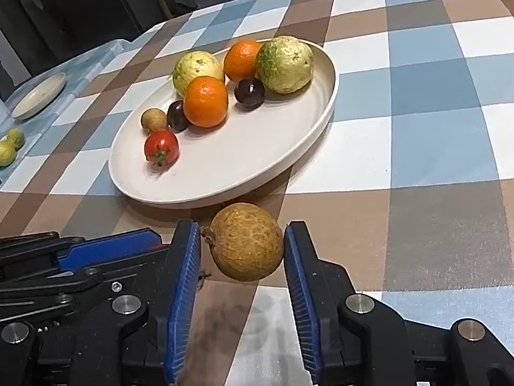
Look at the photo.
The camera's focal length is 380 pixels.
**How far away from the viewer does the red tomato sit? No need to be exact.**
~28 centimetres

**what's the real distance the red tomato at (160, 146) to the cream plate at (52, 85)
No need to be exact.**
~84 centimetres

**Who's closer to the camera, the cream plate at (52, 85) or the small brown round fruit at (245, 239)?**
the small brown round fruit

